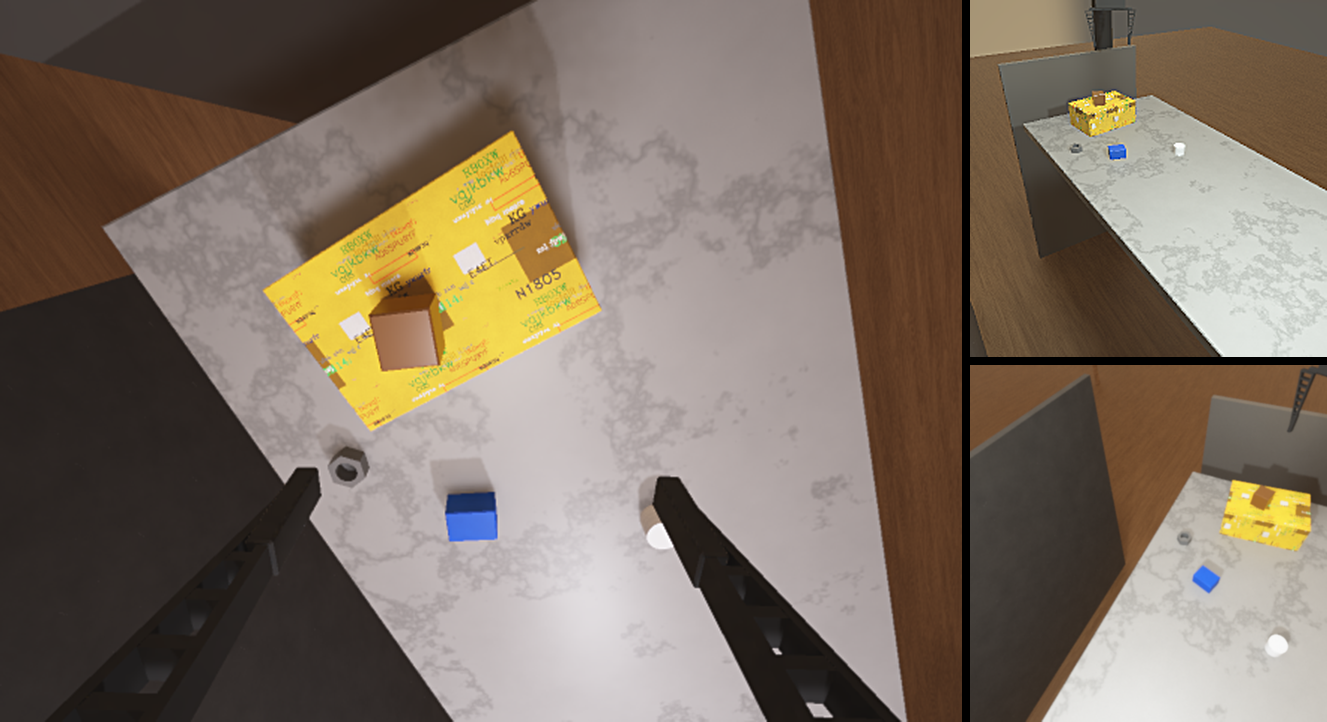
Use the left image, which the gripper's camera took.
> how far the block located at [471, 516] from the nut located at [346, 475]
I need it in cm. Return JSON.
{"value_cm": 12.8}
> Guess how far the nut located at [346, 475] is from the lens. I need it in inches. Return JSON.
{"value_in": 17.6}
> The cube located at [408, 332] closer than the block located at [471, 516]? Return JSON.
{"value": true}
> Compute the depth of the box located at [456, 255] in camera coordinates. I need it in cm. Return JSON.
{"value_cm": 29.4}
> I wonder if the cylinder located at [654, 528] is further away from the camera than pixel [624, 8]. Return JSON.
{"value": true}
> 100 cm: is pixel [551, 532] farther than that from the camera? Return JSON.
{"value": false}
